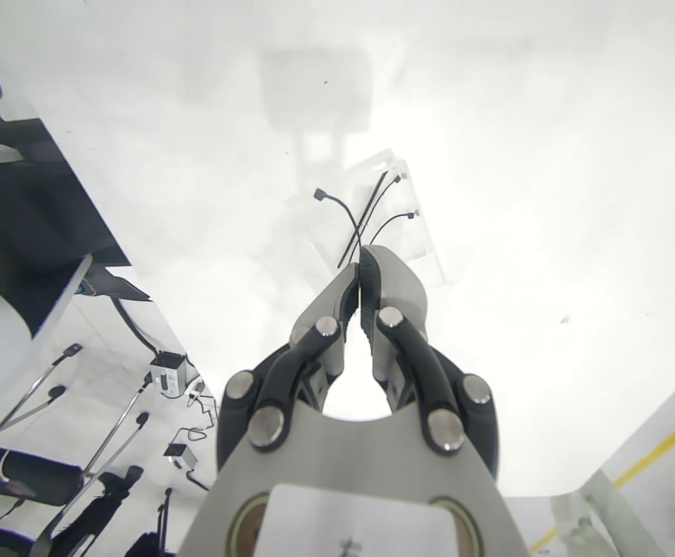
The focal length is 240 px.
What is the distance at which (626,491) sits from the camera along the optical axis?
1.978m

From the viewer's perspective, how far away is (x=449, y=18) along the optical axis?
0.437ft

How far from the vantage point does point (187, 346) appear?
266 mm

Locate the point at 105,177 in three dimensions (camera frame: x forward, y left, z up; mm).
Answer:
(178, 191, 63)

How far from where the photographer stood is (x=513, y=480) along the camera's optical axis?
0.413 meters

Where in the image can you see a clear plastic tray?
[422, 249]

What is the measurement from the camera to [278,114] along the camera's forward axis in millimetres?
157

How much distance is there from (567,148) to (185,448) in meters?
2.546

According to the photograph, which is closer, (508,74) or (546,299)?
(508,74)

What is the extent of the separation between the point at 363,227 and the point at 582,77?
167 millimetres

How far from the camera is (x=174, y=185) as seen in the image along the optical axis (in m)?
0.181

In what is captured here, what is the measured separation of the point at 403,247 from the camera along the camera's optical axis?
203 millimetres

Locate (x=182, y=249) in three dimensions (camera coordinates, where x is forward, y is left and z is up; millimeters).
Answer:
(207, 155, 10)

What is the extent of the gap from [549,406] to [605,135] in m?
0.325

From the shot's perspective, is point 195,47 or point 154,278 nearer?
point 195,47

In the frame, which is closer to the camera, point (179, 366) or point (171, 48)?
point (171, 48)

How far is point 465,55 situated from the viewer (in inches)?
5.55

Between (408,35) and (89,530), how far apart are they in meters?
3.086
